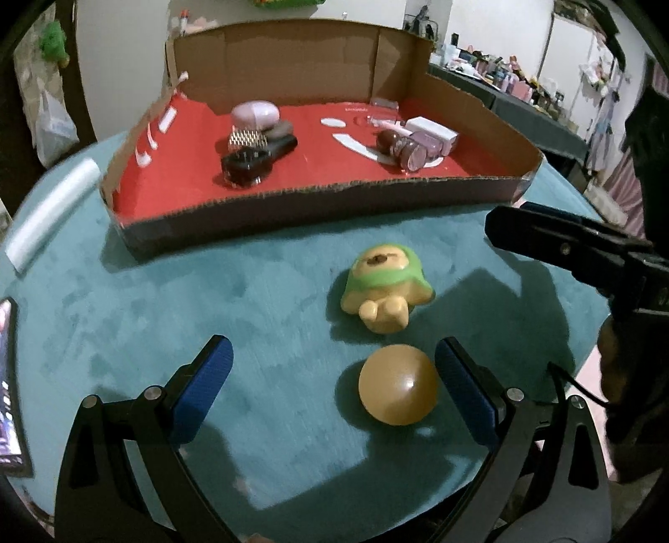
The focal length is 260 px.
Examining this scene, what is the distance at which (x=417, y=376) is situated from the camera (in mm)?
98

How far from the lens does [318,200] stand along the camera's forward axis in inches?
5.75

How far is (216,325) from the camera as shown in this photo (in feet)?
0.409

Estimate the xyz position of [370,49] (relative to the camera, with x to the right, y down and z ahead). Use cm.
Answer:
(5.5, -31.4, 27.2)

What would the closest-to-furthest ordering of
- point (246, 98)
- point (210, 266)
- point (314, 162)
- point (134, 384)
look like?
point (134, 384), point (210, 266), point (314, 162), point (246, 98)

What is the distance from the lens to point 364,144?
0.252m

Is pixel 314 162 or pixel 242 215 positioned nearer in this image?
pixel 242 215

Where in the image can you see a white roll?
(50, 213)

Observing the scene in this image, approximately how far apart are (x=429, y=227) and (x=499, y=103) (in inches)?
39.42

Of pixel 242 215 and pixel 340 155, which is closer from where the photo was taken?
pixel 242 215

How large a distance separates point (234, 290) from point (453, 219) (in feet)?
0.569

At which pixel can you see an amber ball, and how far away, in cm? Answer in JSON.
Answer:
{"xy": [397, 390], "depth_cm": 9.5}

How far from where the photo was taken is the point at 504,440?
0.143 feet

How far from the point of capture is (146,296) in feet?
0.420

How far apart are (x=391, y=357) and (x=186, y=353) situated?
0.101 m

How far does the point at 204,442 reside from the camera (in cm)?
8.7

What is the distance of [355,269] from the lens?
0.128 metres

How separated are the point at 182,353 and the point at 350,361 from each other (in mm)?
87

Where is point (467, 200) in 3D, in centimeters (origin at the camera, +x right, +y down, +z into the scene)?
(12.0, -5.9, 20.1)
